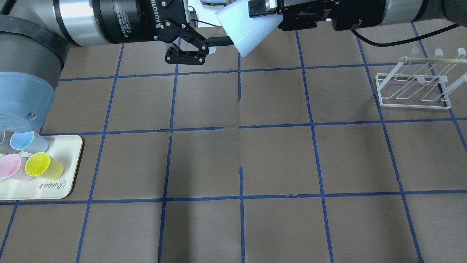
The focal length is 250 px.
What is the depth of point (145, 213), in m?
0.779
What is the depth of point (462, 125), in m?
0.840
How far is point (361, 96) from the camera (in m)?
0.906
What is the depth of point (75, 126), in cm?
92.0
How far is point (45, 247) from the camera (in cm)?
75.8
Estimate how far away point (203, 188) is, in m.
0.802
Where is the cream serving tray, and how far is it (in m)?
(67, 149), 0.879 m
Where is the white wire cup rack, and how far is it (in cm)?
(427, 86), 89.0 cm
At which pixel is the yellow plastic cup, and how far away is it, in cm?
(42, 165), 82.7 cm
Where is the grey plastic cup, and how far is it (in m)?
(6, 148), 0.838 m
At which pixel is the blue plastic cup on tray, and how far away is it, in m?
(30, 140), 0.827 m
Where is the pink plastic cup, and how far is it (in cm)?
(10, 164), 82.1 cm
